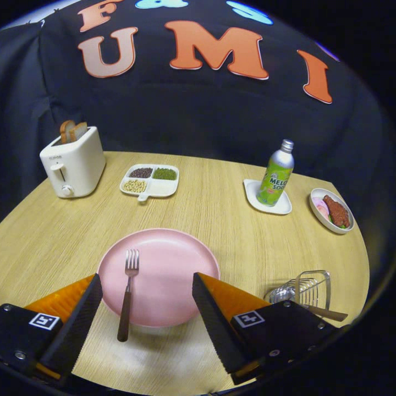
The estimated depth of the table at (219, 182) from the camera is 0.54 metres.
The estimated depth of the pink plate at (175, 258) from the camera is 0.30 metres.
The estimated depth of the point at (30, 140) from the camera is 0.55 metres.
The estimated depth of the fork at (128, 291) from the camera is 0.22 metres.
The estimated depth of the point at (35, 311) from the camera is 0.05 metres.
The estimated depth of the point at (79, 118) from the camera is 0.64 metres.
